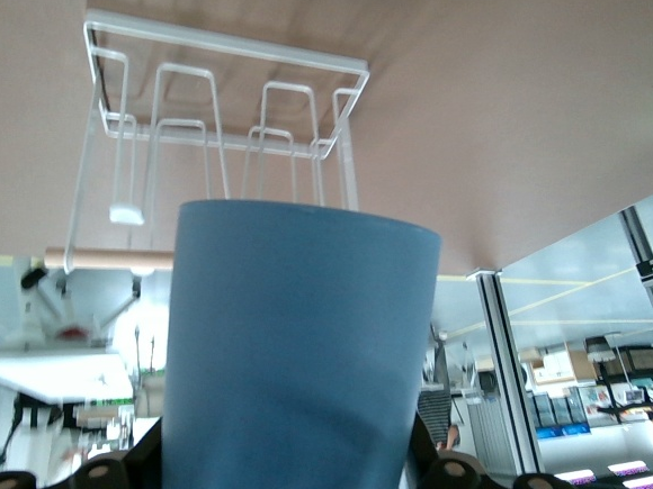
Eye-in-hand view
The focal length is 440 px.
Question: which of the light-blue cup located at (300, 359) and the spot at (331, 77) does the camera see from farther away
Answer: the spot at (331, 77)

